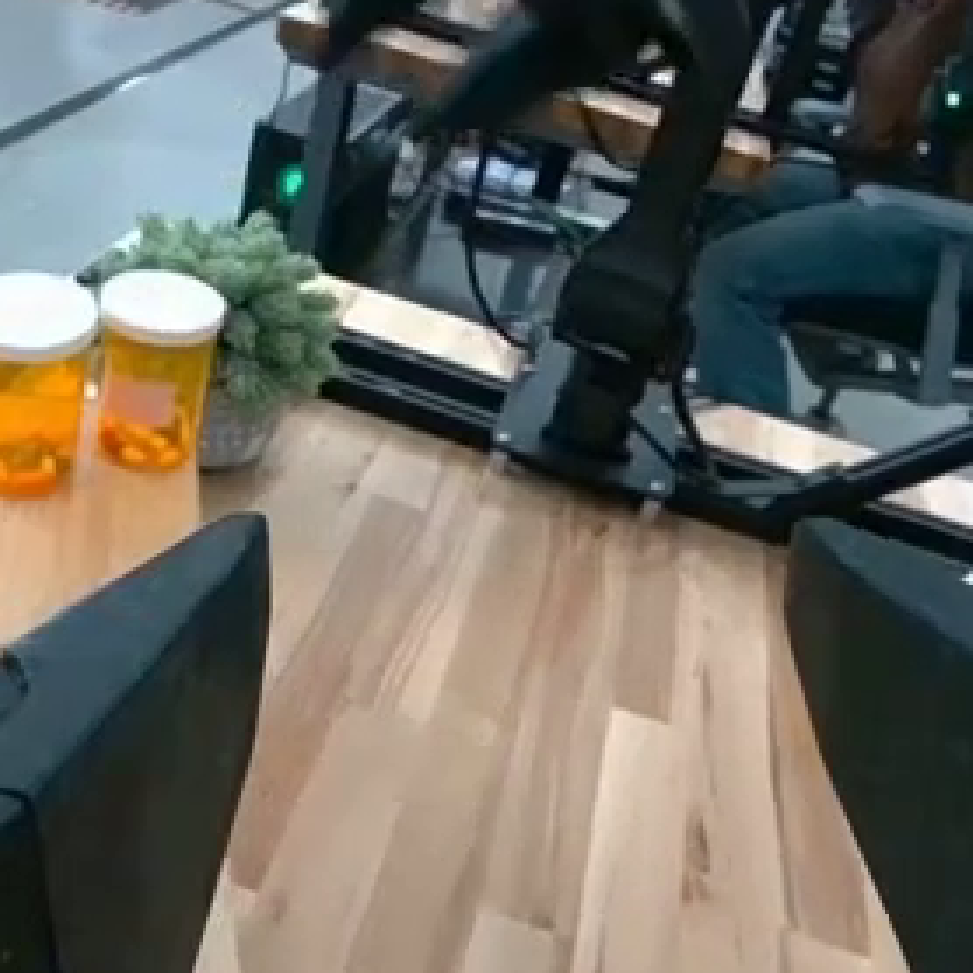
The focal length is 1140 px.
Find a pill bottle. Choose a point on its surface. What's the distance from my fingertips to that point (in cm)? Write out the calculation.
Where the fingertips would meet: at (552, 575), depth ≈ 11.0 cm
Pill bottle: at (26, 313), depth ≈ 39.7 cm
Forward = object depth - fingertip depth = 39.7 - 11.0 = 28.7 cm
Right of the fingertips ≈ -15.8 cm
Down from the fingertips ≈ -4.2 cm
Total distance = √(forward² + right² + down²) = √(28.7² + (-15.8)² + (-4.2)²) = 33.0 cm
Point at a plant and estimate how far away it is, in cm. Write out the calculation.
Position in the image: (281, 327)
Edges: (151, 219), (325, 375)
Apparent size = √((325 - 151)² + (375 - 219)²) = 234 px
Physical size ≈ 13.6 cm
Depth = focal length × physical size / apparent size = 1140 × 13.6 / 234 = 66.3 cm
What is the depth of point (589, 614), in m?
0.660
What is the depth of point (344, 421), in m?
0.774
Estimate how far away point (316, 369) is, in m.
0.665
